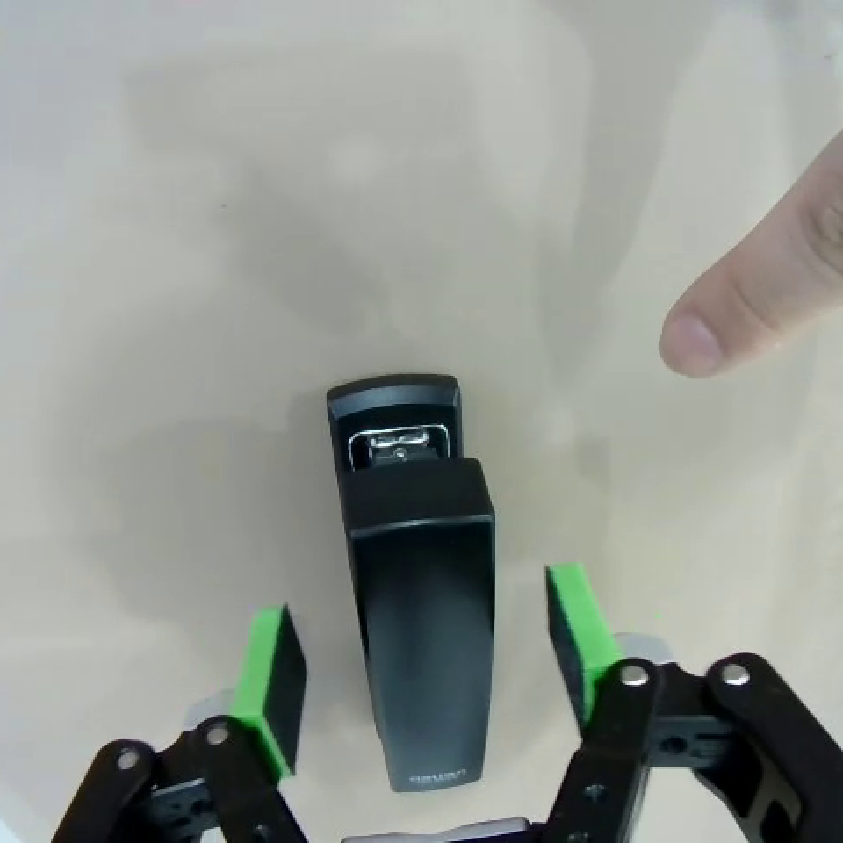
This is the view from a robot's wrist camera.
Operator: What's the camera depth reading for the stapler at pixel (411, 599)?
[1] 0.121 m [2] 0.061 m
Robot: 1
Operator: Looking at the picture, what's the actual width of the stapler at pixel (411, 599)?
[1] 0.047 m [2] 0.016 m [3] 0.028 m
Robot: 3
